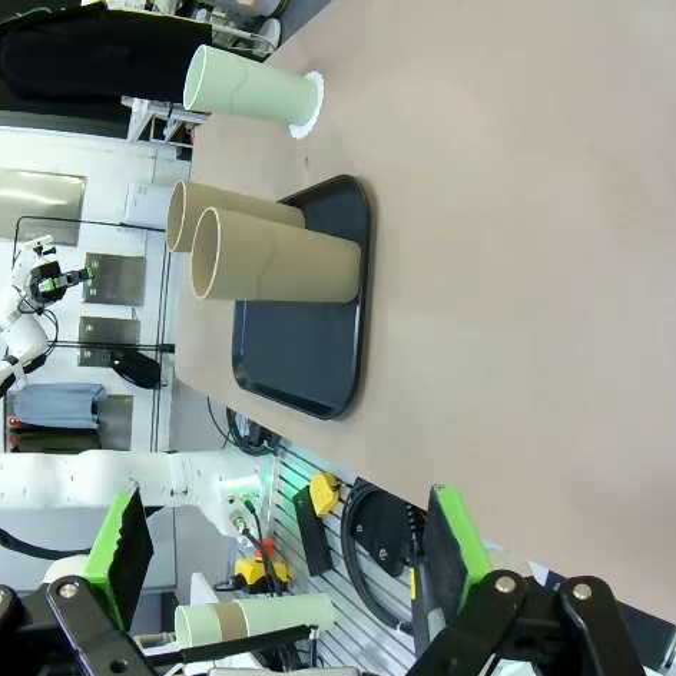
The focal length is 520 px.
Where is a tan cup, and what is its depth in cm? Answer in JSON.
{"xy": [247, 258], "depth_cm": 44.6}
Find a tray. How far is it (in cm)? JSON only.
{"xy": [297, 351], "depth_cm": 63.5}
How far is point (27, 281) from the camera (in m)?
1.076
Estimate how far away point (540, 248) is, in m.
0.322
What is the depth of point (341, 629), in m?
0.759
